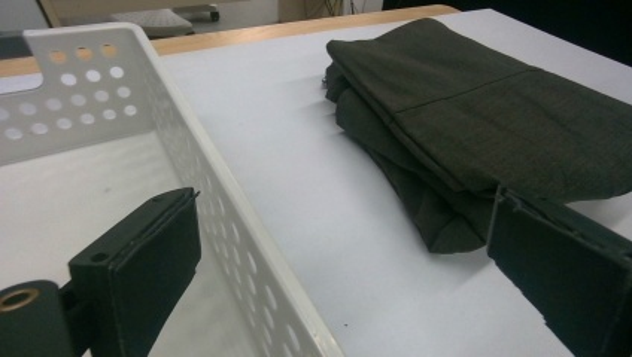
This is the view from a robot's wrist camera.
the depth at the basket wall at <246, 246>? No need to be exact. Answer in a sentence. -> It's about 12 cm away.
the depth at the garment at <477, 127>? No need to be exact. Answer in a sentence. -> It's about 23 cm away.
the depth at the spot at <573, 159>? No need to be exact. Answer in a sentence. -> It's about 21 cm away.
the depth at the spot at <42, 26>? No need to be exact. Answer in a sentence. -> It's about 108 cm away.
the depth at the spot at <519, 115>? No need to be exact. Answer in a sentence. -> It's about 24 cm away.
